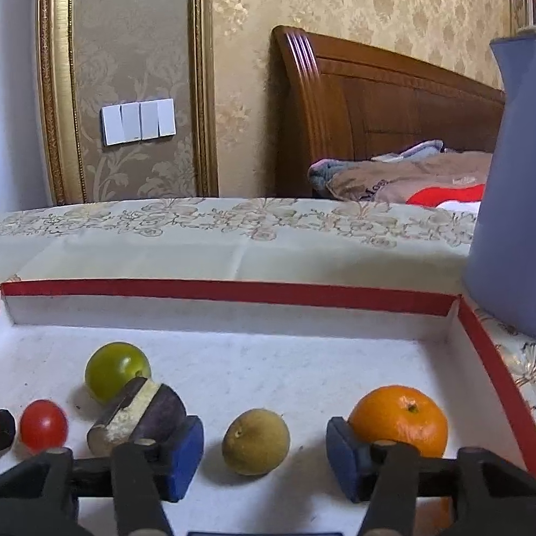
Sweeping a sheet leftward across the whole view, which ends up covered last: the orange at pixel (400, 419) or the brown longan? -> the brown longan
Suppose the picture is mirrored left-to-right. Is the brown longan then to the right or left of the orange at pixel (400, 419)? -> right
